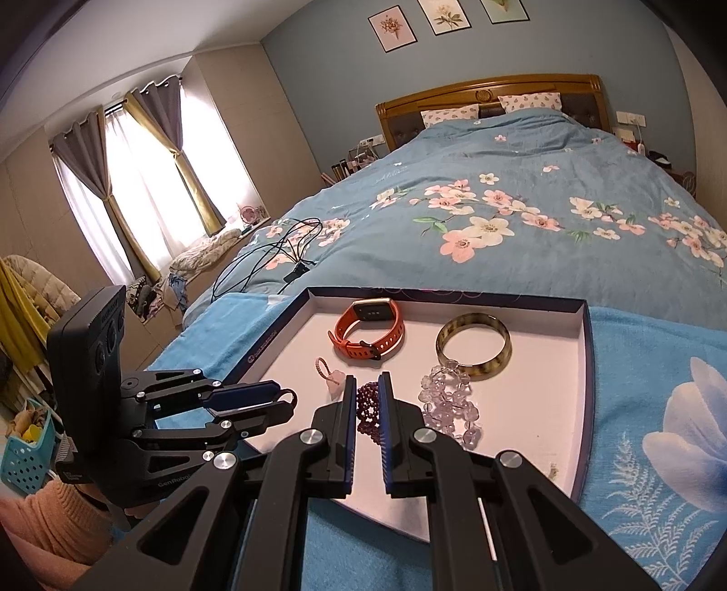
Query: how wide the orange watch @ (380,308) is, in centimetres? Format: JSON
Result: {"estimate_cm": 6.8}
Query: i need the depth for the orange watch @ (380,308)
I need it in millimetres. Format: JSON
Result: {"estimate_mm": 272}
